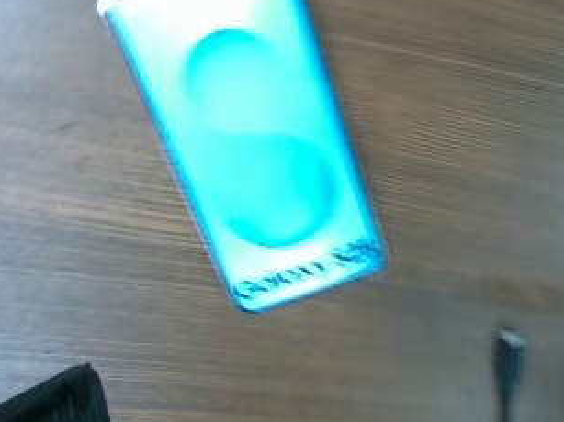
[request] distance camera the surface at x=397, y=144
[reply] 26.2 centimetres
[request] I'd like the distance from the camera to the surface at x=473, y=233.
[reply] 27.7 centimetres
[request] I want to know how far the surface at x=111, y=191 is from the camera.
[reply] 26.5 centimetres
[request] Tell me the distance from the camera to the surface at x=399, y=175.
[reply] 26.7 centimetres
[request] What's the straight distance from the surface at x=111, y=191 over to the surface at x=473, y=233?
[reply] 16.2 centimetres
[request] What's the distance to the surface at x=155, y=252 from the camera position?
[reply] 27.4 centimetres
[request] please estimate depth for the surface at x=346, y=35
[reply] 24.7 centimetres
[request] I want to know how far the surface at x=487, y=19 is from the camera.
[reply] 24.6 centimetres
